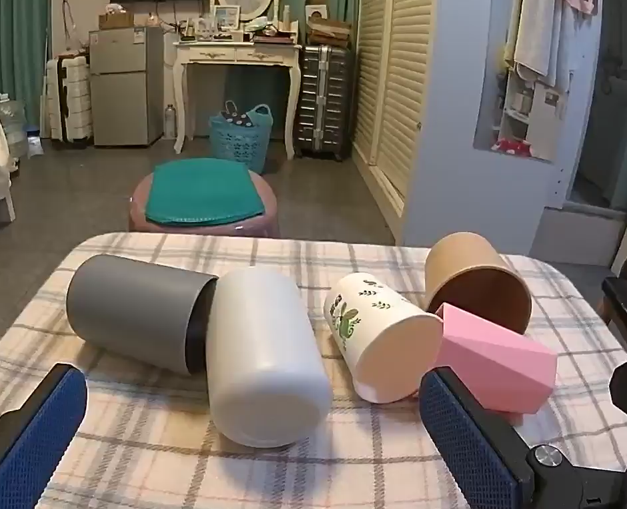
Prompt: Compute the depth of the spot at column 356, row 480 in camera coordinates.
A: 11 centimeters
B: 21 centimeters
Response: B

Prompt: Please tell me whether the spot at column 215, row 128 or the spot at column 97, row 354 is farther from the camera.
A: the spot at column 97, row 354
B: the spot at column 215, row 128
Response: B

Prompt: In the actual world, the spot at column 188, row 333 is how far from the spot at column 36, row 422?
A: 17 centimeters
B: 6 centimeters
C: 10 centimeters
Response: A

Prompt: Estimate the real-world distance between the spot at column 97, row 354 and the spot at column 215, row 128.
A: 52 centimeters
B: 98 centimeters
C: 185 centimeters
D: 28 centimeters
Response: C

Prompt: Which is farther away in this picture, the spot at column 346, row 122 or the spot at column 188, row 333?
A: the spot at column 346, row 122
B: the spot at column 188, row 333
Response: A

